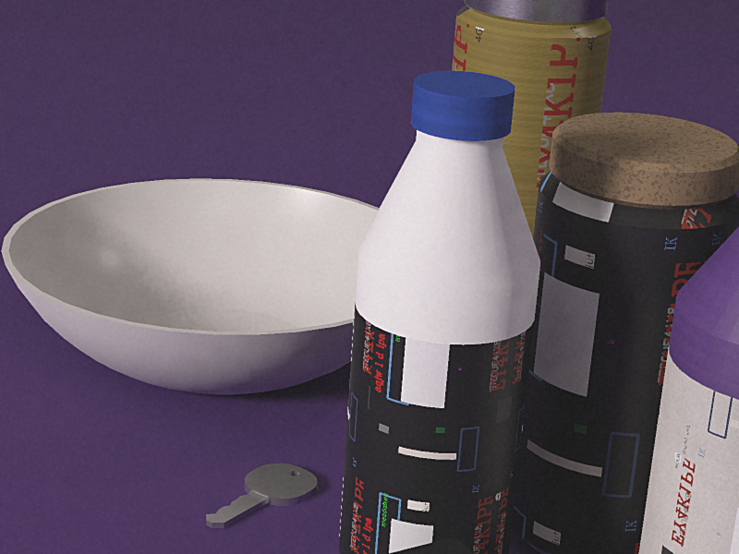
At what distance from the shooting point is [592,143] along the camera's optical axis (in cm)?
52.9

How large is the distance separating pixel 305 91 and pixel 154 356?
1.738 ft

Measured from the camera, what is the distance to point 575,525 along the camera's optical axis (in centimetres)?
55.9

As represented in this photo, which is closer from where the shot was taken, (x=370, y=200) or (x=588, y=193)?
(x=588, y=193)

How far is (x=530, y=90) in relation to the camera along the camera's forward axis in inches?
30.20

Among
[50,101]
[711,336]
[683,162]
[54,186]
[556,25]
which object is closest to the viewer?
[711,336]

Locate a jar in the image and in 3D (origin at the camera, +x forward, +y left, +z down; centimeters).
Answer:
(611,316), at (52.9, -7.9, 1.3)

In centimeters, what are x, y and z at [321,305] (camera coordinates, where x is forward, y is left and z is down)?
(75.3, 2.2, 1.3)

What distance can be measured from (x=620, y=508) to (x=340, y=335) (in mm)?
140

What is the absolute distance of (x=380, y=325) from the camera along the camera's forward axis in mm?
488

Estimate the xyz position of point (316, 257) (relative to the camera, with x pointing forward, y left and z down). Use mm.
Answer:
(771, 25, -9)

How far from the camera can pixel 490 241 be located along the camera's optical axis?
477mm

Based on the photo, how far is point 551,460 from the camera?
1.826 feet

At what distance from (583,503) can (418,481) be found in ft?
0.269

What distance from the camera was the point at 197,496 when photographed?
601 millimetres

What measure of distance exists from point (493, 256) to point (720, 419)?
0.270 ft

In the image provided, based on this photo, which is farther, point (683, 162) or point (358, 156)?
point (358, 156)

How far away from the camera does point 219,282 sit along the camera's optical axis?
2.528ft

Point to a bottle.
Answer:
[442,333]
